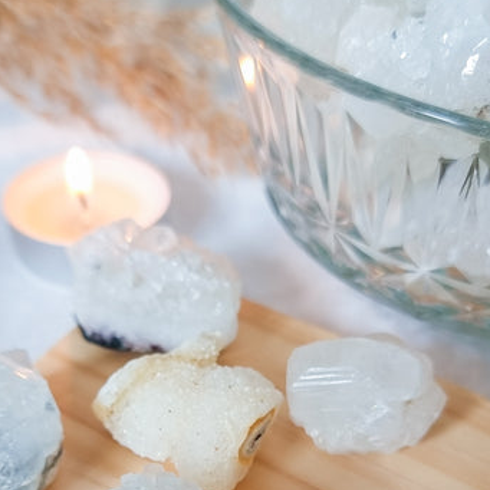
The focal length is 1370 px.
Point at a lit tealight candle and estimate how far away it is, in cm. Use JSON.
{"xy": [79, 203], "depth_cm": 32.8}
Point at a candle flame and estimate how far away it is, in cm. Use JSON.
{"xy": [78, 173], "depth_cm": 32.7}
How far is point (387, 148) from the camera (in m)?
0.257
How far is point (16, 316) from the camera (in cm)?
31.3
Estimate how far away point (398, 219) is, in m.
0.269
